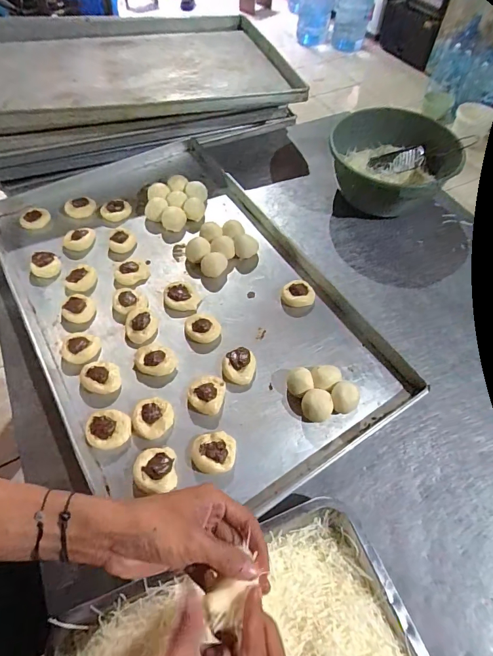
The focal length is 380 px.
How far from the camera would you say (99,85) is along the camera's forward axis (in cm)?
80.4

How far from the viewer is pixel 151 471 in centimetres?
46.7

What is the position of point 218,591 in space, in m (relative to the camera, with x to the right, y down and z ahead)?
(-0.023, 0.217, 0.311)

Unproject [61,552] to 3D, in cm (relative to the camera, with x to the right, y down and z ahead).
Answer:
(-14.9, 18.2, 30.6)

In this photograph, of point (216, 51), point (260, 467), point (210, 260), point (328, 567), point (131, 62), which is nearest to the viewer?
point (328, 567)

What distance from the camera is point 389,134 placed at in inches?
32.39

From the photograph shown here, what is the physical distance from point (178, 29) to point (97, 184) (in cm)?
58.7

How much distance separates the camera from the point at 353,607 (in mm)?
394

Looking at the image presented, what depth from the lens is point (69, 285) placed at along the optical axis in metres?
0.642

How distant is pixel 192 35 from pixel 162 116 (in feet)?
1.430

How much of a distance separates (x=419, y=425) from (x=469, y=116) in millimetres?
2558

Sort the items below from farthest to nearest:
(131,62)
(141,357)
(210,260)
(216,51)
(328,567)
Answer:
(216,51), (131,62), (210,260), (141,357), (328,567)

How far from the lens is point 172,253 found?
699 mm

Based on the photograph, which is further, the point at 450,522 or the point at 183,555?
the point at 450,522

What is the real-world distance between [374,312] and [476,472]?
0.272 metres

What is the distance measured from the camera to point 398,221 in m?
0.777

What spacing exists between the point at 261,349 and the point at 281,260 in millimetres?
199

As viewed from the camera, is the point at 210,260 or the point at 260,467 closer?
the point at 260,467

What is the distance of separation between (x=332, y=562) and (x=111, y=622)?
241 millimetres

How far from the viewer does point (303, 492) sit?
482mm

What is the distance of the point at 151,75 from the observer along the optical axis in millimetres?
864

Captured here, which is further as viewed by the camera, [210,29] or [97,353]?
[210,29]

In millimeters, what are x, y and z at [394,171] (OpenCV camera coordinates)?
(308, -327, 790)
